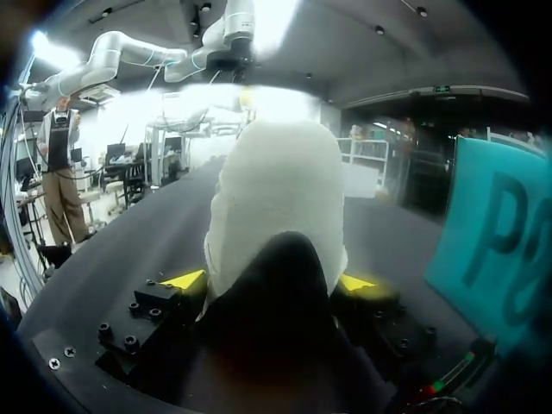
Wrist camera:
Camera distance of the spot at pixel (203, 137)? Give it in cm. 320.2
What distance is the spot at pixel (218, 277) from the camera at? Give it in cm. 8.3
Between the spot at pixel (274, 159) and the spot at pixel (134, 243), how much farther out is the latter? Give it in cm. 9.8
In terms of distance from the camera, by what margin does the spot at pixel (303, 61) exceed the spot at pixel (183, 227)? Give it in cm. 292.7
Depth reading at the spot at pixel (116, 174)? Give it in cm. 160.1
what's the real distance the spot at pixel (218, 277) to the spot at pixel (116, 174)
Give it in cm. 244.4
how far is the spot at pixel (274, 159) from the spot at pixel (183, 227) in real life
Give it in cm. 20.5
